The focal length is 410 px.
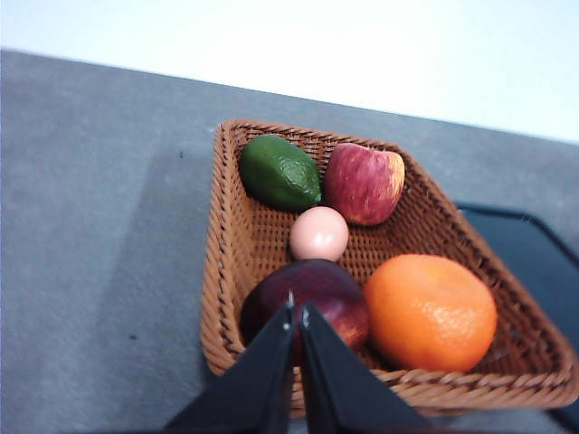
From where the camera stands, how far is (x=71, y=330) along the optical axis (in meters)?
0.238

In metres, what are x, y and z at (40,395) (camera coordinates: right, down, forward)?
(-0.129, 0.089, 0.203)

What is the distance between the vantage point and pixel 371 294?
0.244 meters

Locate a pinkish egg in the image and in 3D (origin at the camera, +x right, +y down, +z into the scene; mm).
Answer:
(318,233), at (13, 12, 292)

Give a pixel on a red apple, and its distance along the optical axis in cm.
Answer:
(363,183), 34.2 cm

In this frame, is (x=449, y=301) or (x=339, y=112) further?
(x=339, y=112)

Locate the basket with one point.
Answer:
[237,253]

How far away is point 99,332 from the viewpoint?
24.2cm

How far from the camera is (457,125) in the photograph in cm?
79.0

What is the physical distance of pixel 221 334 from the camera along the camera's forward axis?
0.182m

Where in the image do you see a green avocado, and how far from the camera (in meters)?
(280,172), 0.349 meters

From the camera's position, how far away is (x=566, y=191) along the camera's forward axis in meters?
0.615

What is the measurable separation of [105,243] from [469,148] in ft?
1.907

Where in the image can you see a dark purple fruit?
(306, 296)

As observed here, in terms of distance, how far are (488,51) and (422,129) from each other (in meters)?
0.186

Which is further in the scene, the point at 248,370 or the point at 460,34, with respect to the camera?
the point at 460,34

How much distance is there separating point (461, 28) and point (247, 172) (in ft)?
1.777

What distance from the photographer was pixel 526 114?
814 mm

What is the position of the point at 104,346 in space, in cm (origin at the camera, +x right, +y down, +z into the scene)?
(-11.1, 7.4, 23.4)

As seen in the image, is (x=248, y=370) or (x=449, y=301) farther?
(x=449, y=301)

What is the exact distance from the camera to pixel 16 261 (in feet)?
0.893

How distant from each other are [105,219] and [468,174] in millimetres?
475
